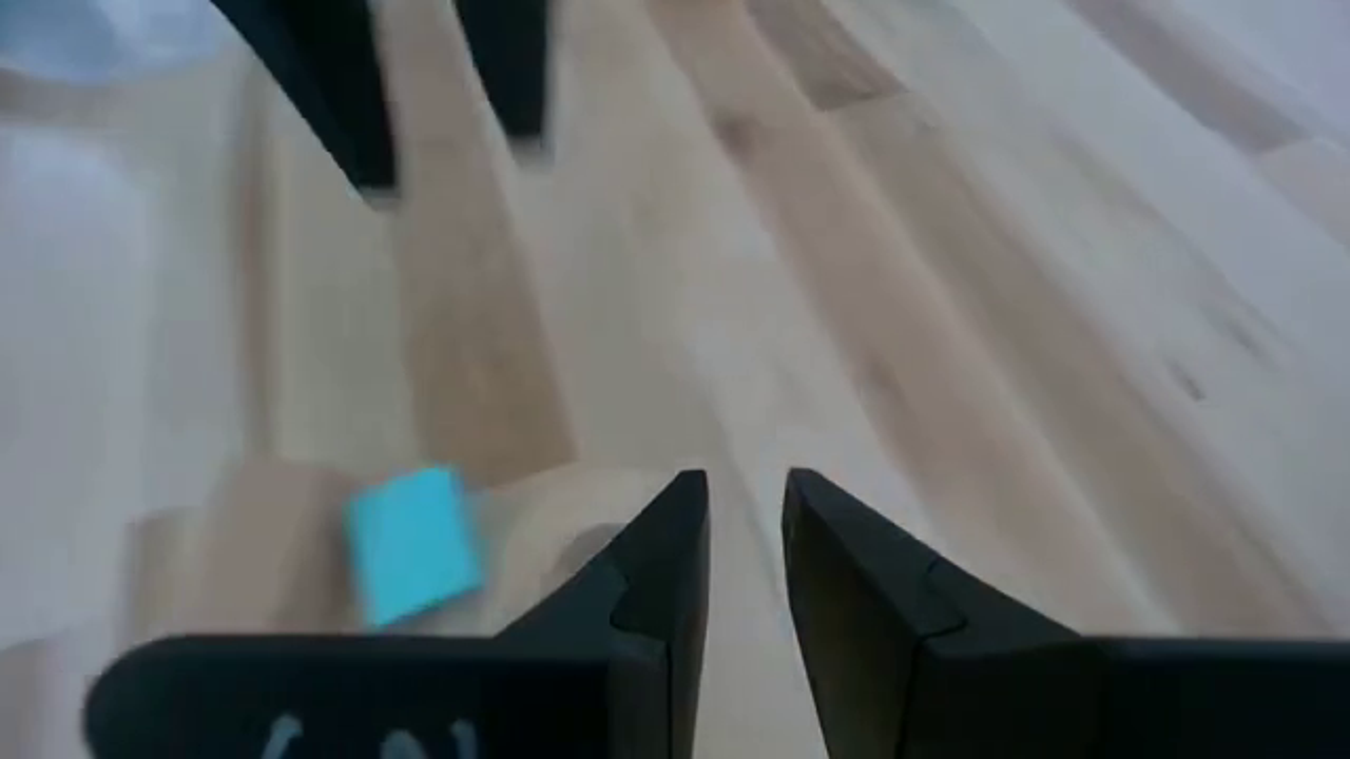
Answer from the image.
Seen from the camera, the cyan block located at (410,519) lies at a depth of 0.17 m.
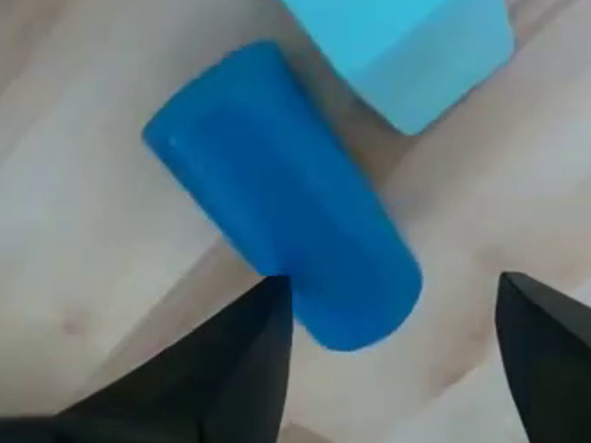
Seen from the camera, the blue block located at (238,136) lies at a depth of 0.10 m.
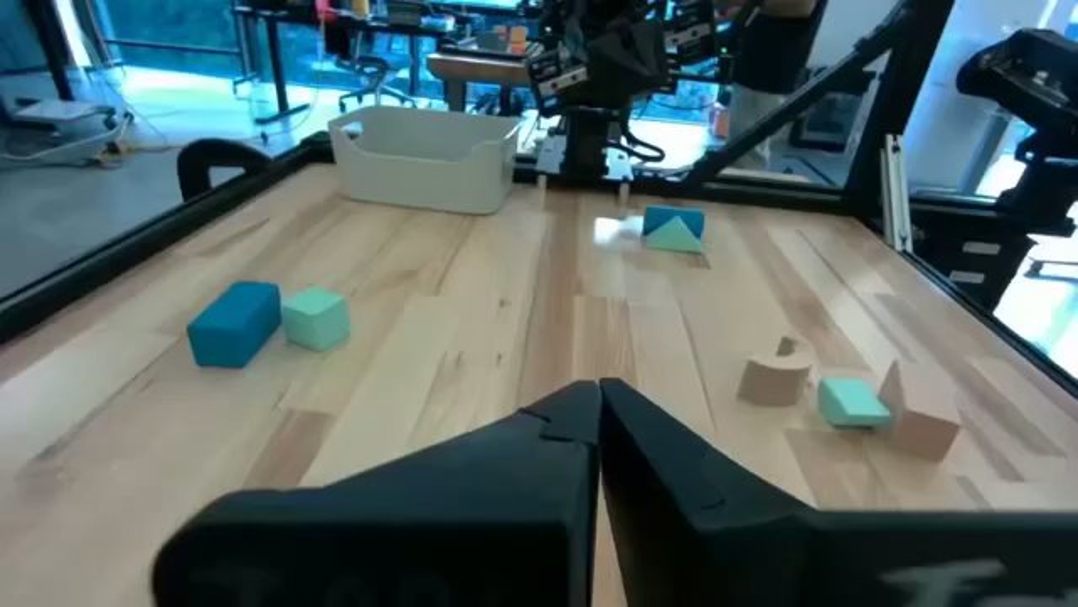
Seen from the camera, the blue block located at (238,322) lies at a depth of 0.33 m.
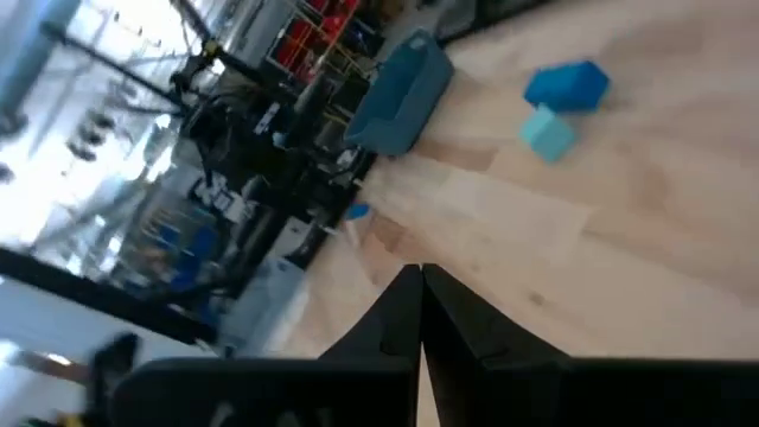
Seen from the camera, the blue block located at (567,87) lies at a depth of 0.30 m.
